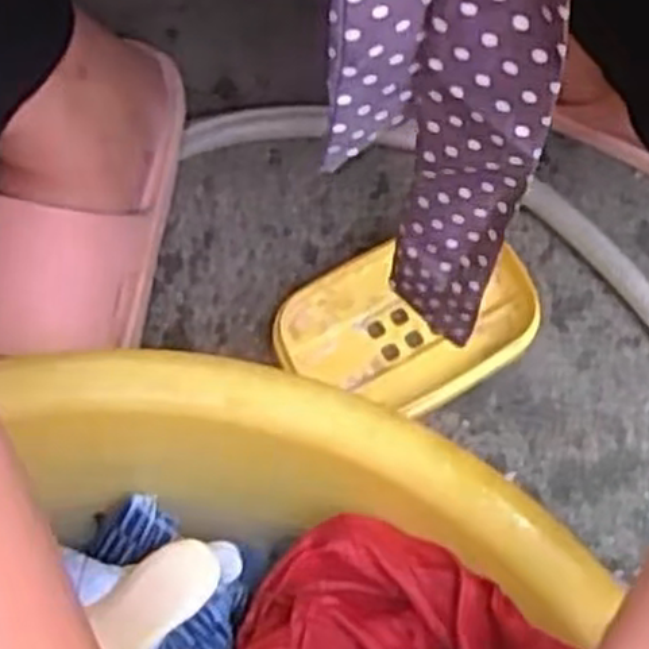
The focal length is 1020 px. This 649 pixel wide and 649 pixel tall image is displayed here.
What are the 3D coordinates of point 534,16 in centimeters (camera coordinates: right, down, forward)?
(5.5, -7.9, 25.9)

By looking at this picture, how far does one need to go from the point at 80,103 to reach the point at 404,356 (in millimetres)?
215

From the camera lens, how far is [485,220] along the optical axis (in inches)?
14.33

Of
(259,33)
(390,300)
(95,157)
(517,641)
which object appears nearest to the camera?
(517,641)

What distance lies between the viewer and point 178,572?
0.413 m

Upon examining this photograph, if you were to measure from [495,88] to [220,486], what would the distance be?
0.761ft

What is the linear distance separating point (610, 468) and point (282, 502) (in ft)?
0.704

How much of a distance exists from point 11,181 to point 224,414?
17.9cm

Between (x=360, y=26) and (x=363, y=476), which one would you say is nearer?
(x=360, y=26)

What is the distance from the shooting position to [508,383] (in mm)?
571

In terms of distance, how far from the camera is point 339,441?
404mm

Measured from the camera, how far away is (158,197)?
0.579 metres

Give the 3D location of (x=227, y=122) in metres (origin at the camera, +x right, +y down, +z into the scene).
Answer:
(-0.057, -0.121, 0.616)

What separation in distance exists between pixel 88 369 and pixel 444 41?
0.644ft

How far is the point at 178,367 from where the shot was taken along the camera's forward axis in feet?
1.328

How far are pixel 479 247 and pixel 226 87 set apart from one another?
304 mm

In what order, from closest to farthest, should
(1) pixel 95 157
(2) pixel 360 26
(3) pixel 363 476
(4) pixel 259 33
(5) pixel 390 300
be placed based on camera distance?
1. (2) pixel 360 26
2. (3) pixel 363 476
3. (1) pixel 95 157
4. (5) pixel 390 300
5. (4) pixel 259 33

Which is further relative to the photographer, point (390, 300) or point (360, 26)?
point (390, 300)

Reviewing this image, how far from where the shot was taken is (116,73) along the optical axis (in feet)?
1.645

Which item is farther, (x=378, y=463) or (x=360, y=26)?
(x=378, y=463)

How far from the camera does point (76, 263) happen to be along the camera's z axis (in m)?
0.518

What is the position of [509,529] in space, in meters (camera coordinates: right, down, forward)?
(0.071, 0.079, 0.387)

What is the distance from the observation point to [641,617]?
0.828ft
